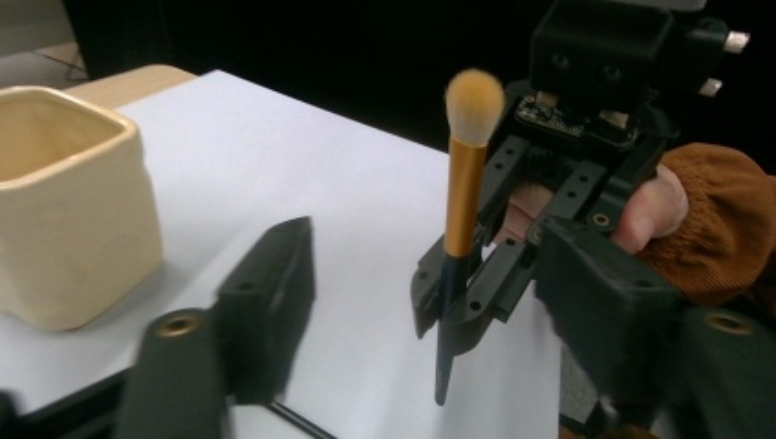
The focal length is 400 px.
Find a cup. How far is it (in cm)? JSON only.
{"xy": [64, 211], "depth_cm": 19.1}
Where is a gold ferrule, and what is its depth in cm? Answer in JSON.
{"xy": [465, 172], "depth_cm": 8.9}
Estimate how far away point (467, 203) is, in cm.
9.5
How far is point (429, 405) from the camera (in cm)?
24.9
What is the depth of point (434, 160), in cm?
49.0
